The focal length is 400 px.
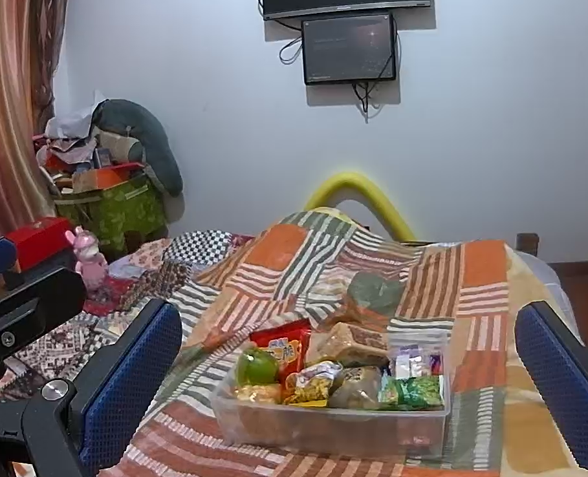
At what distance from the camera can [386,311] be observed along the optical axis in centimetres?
77.2

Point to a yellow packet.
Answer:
(310, 391)

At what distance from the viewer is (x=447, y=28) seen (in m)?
1.409

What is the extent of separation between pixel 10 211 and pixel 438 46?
6.948ft

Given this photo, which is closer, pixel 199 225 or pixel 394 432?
pixel 394 432

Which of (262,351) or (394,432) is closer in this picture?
(394,432)

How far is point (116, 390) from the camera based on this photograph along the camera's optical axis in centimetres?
8.6

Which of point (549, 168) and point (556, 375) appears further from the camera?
point (549, 168)

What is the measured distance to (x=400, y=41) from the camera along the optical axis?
1.489 meters

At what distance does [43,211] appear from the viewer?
5.665 ft

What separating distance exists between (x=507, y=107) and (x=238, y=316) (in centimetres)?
138.9

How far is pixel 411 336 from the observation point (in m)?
0.550

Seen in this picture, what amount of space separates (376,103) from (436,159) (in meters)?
0.358

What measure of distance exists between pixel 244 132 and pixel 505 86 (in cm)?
120.1

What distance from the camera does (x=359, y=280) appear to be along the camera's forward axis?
81.8 cm

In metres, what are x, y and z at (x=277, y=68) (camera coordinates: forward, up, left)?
(1.684, 0.755, 0.086)

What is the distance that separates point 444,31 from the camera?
1.419m

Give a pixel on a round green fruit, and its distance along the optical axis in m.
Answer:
[255, 368], 0.436 m

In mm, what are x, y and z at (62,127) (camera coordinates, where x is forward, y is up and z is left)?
(1792, 536, 1236)
